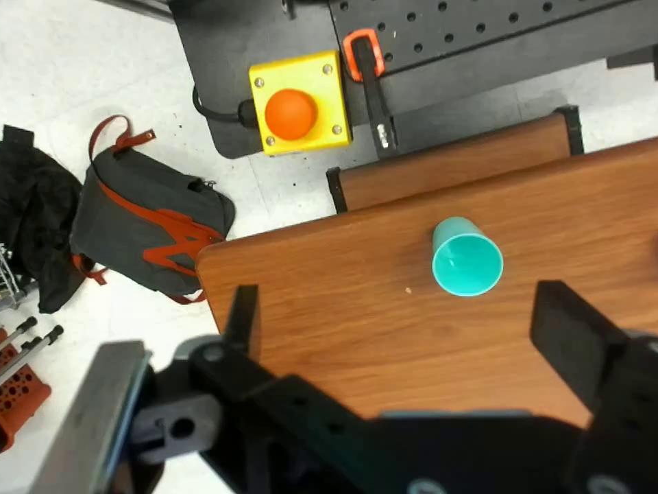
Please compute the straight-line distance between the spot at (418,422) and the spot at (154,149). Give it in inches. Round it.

approx. 48 inches

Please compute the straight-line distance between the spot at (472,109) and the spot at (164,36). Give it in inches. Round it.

approx. 27 inches

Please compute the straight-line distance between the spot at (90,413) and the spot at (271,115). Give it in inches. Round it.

approx. 12 inches

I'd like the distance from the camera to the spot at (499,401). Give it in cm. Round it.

approx. 48 centimeters

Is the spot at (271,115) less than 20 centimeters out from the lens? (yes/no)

no

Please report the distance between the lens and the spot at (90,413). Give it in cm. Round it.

approx. 9 centimeters

